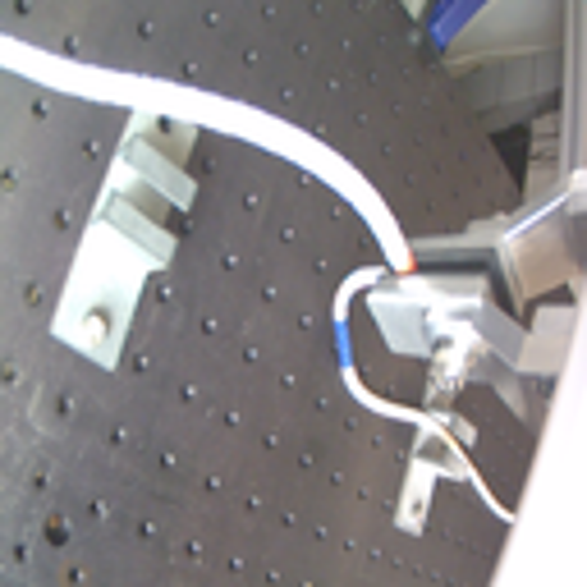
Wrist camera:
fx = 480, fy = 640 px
The camera's distance to the surface at (98, 116) comes out to 18.1 cm.
In this image, the depth of the surface at (515, 89) is roughly 81.4 cm.
The surface at (11, 548) sits 15.7 cm from the camera.
